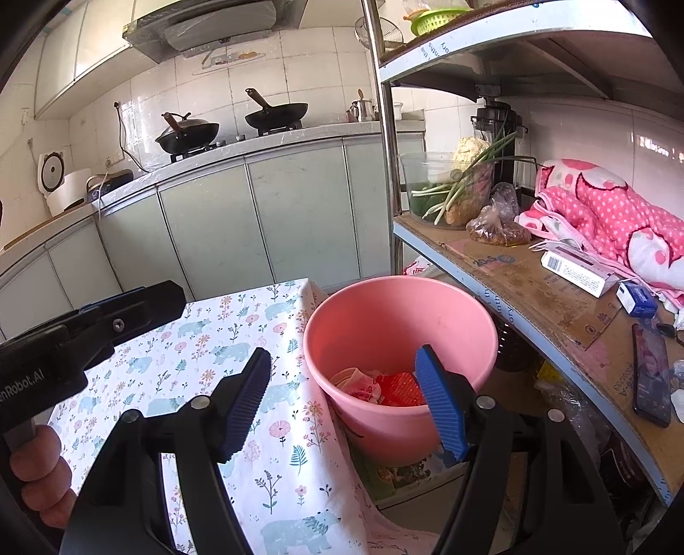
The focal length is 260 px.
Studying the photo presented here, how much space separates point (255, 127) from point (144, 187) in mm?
598

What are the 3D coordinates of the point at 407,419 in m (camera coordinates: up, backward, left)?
(-0.125, -0.212, -0.058)

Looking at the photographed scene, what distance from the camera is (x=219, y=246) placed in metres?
1.036

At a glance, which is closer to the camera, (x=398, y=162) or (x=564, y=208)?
(x=564, y=208)

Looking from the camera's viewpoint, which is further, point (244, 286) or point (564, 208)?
point (244, 286)

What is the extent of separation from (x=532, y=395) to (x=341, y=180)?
3.373 feet

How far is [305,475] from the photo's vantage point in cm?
18.4

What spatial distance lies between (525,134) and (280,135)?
0.853 m

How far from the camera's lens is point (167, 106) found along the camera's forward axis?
3.478ft

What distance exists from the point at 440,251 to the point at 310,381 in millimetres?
335

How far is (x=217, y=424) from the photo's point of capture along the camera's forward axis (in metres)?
0.066

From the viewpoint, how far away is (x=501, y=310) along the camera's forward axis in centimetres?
34.8

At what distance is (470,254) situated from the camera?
1.394 ft

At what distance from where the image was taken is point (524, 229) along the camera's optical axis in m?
0.422

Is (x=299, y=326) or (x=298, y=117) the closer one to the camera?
(x=299, y=326)

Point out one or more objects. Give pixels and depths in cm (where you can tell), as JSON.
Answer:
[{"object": "pink dotted blanket", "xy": [616, 214]}, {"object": "trash", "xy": [387, 387], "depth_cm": 36.5}, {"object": "metal shelf rack", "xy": [522, 323], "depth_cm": 30.2}, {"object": "pink plastic bucket", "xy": [398, 316], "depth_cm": 40.2}, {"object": "phone", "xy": [652, 376]}]

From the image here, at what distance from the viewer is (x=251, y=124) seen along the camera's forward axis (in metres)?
1.069

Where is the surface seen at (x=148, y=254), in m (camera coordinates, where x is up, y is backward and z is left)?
(0.124, -0.942, 0.868)
